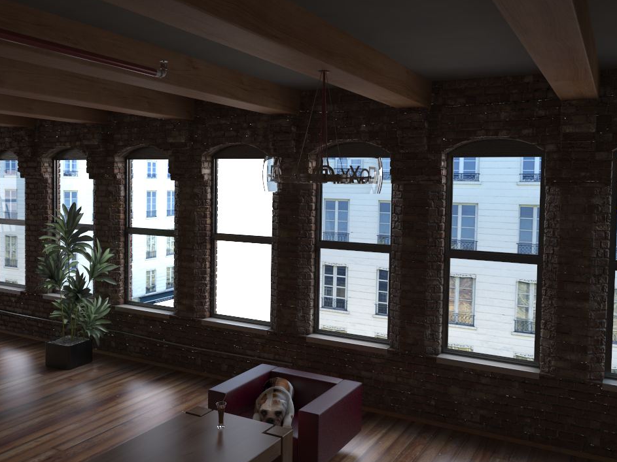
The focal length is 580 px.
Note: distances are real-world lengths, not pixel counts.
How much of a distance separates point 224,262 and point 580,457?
169 inches

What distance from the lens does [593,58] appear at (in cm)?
380

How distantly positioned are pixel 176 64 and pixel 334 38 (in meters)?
1.48

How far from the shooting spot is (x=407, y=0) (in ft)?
10.4

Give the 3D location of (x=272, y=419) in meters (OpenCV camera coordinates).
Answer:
(-0.29, 1.51, 4.71)

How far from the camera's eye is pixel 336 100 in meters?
6.07

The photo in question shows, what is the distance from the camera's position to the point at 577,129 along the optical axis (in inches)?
190

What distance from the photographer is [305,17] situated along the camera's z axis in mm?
3345

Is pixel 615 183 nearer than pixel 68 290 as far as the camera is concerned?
Yes

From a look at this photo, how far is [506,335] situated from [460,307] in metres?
0.50

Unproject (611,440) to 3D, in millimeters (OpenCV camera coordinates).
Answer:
(2624, 1812, 5078)

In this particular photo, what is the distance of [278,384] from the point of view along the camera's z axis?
514cm

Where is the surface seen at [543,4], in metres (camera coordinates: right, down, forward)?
(0.97, -0.93, 2.35)

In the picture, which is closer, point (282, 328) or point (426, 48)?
point (426, 48)

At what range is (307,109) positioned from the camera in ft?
20.5

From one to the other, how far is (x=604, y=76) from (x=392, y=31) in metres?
2.25

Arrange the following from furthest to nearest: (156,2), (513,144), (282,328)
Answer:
(282,328) > (513,144) > (156,2)

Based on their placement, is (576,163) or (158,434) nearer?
(158,434)

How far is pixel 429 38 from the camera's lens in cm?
396

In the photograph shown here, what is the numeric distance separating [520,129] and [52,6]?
3.92 metres

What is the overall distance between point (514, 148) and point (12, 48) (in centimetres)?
424

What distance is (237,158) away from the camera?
6997mm

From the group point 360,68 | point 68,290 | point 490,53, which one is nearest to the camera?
point 360,68
